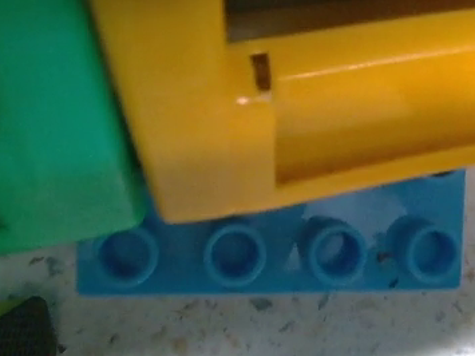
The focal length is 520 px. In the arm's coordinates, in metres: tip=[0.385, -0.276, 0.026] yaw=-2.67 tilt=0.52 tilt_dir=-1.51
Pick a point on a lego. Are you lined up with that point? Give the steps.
Lego: pixel (387, 238)
Spot straight below the gripper: (288, 310)
Error right in the picture: about 0.013 m
Error up in the picture: about 0.017 m
Picture right, in the arm's axes = (cos(yaw), sin(yaw)) = (cos(-2.67), sin(-2.67)) = (-0.891, -0.454)
Picture up, in the arm's axes = (-sin(yaw), cos(yaw)) = (0.454, -0.891)
Move = error right * picture right + error up * picture up = 0.013 * (-0.891, -0.454) + 0.017 * (0.454, -0.891) = (-0.004, -0.021) m
New position = tip + move = (0.385, -0.276) + (-0.004, -0.021) = (0.381, -0.297) m
Distance to move = sqrt((-0.004)^2 + (-0.021)^2) = 0.021 m
Lined up (within 0.02 m)? 0.021 >= 0.02, so no
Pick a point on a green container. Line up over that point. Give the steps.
Green container: pixel (30, 169)
Spot straight below the gripper: (288, 310)
Error right in the picture: about -0.036 m
Error up in the picture: about 0.031 m
Picture right, in the arm's axes = (cos(yaw), sin(yaw)) = (cos(-2.67), sin(-2.67)) = (-0.891, -0.454)
Picture up, in the arm's axes = (-sin(yaw), cos(yaw)) = (0.454, -0.891)
Move = error right * picture right + error up * picture up = -0.036 * (-0.891, -0.454) + 0.031 * (0.454, -0.891) = (0.046, -0.011) m
New position = tip + move = (0.385, -0.276) + (0.046, -0.011) = (0.431, -0.287) m
Distance to move = sqrt(0.046^2 + (-0.011)^2) = 0.047 m
Lined up already (within 0.02 m)? 0.047 >= 0.02, so no
